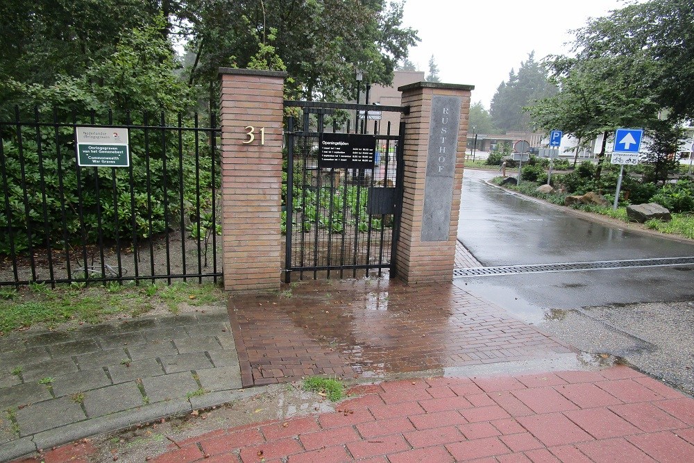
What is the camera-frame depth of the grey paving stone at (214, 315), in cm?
493.0
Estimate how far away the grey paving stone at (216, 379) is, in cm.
372.4
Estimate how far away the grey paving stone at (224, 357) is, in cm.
406.2
